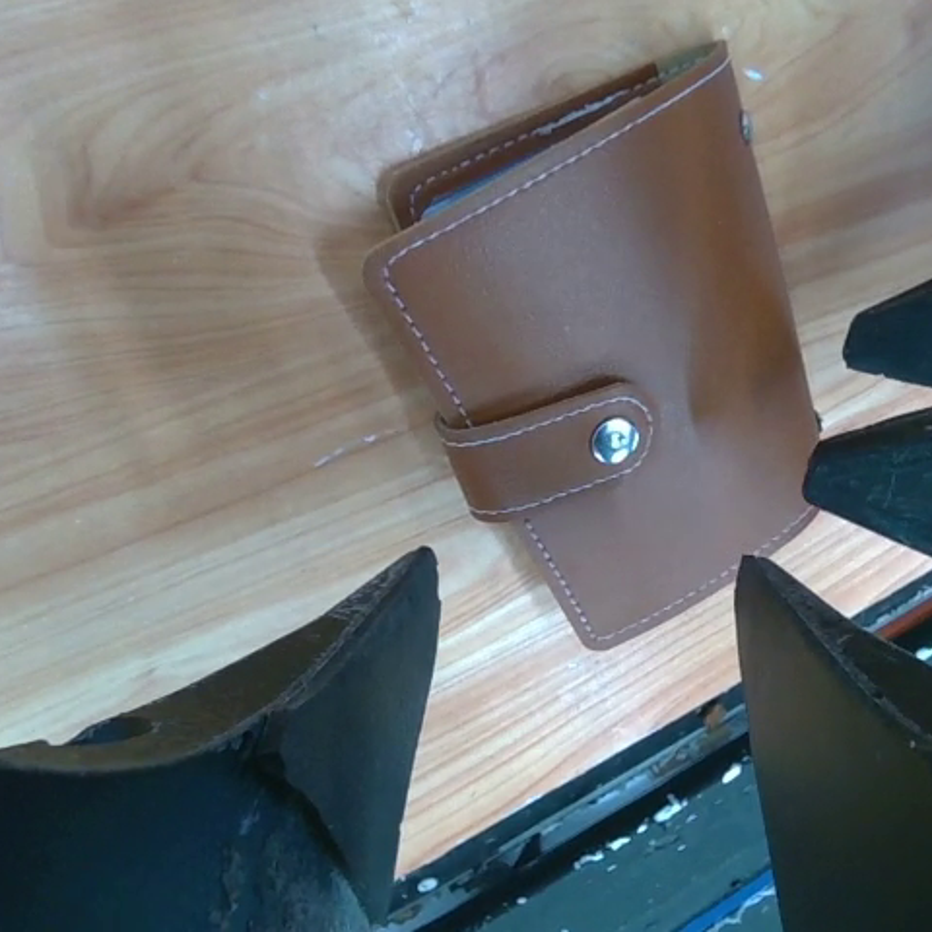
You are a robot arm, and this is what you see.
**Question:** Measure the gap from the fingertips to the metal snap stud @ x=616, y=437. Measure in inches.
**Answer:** 1.1 inches

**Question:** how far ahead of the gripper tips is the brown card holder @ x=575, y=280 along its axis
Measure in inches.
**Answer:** 1.7 inches

